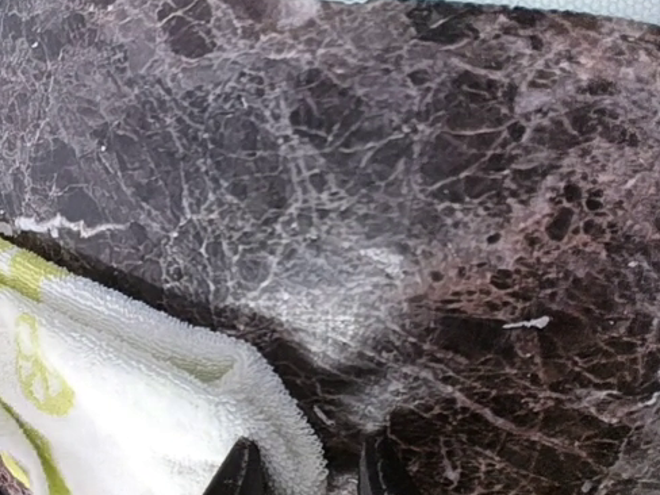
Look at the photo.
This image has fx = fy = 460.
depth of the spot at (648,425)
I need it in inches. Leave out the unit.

2.8

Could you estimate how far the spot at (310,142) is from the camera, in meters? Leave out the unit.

0.087

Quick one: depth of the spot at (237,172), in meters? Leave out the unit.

0.095

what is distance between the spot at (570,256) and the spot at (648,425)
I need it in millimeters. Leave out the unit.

39

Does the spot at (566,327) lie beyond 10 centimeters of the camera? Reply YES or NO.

NO

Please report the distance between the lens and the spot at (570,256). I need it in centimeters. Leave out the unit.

7.2

